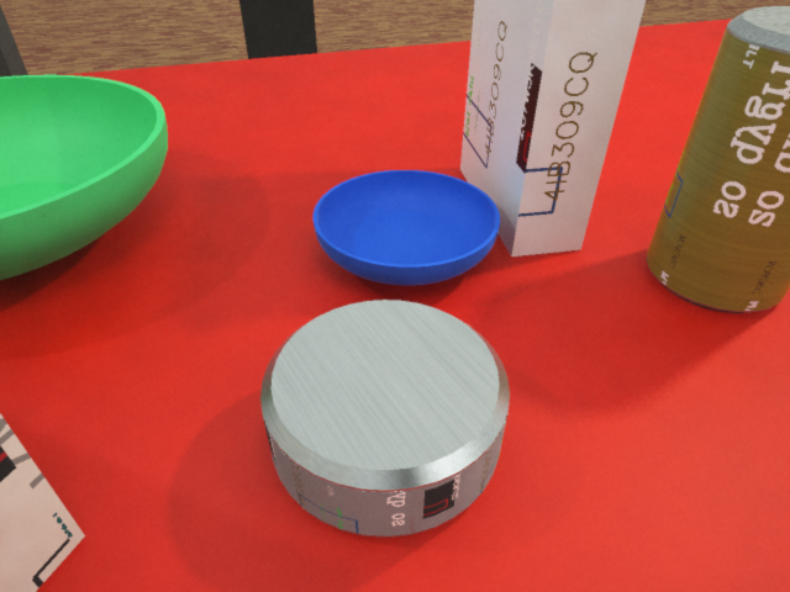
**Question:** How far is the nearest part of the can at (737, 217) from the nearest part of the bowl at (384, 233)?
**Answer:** 7.9 cm

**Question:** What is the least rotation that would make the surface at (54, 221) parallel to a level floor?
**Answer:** 80 deg

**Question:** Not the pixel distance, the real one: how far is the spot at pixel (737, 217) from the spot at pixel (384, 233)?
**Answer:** 16.8 cm

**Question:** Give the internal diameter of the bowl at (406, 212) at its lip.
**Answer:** 9.3 cm

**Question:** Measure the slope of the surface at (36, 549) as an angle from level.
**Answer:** 90 deg

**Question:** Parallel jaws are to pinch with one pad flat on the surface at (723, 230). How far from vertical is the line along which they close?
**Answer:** 90 deg

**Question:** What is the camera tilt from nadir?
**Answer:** 51 deg

